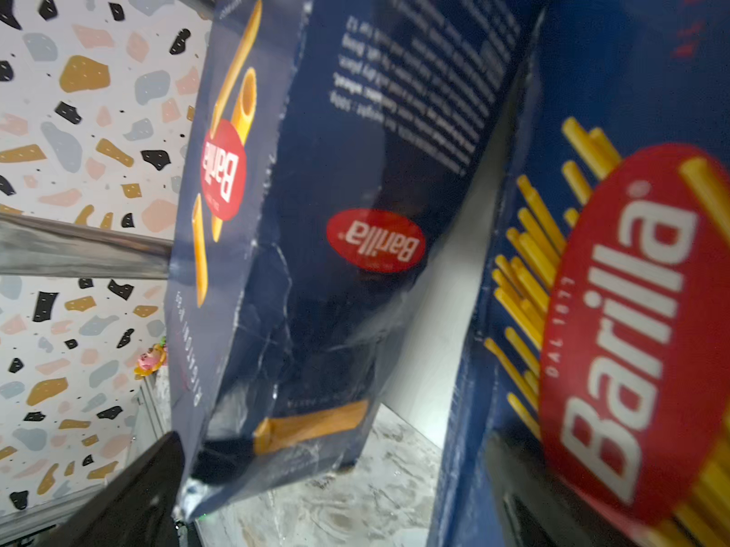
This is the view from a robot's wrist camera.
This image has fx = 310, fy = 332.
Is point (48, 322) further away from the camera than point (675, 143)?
yes

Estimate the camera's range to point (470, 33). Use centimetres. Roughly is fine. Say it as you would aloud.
eight centimetres

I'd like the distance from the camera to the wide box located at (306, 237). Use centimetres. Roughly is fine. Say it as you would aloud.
eight centimetres

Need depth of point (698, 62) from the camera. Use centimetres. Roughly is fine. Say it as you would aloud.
seven centimetres

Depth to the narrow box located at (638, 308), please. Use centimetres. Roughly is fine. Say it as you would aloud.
eight centimetres

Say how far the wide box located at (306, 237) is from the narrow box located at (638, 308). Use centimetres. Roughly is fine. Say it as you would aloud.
eight centimetres

